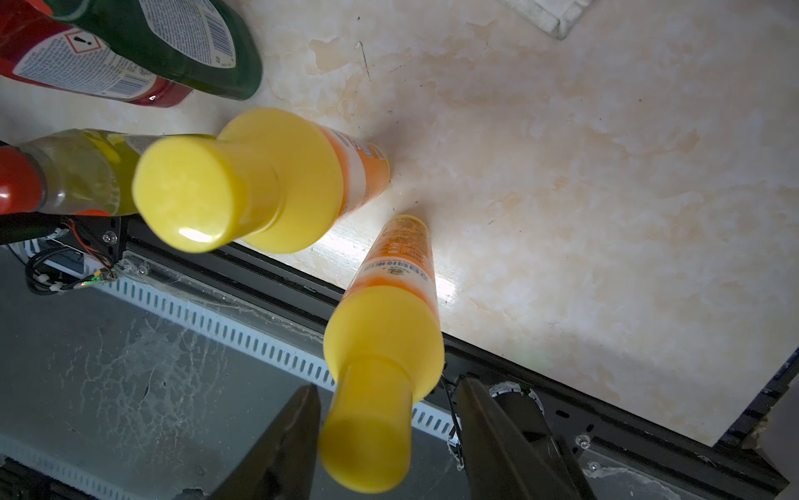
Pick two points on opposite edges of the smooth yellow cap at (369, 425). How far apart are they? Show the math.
Physical span: about 2.6 cm
Opposite edges: (323, 424), (410, 426)
Apparent span = sqrt((410 - 323)^2 + (426 - 424)^2) = 87 px
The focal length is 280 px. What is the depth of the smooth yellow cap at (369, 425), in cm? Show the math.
Depth = focal length * physical span / apparent span = 280 * 2.6 / 87 = 8.4 cm
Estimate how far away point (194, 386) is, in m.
0.395
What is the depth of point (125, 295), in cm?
37.4
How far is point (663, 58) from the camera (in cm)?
25.0
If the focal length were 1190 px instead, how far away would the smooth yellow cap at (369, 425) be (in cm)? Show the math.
Depth = focal length * physical span / apparent span = 1190 * 2.6 / 87 = 35.6 cm
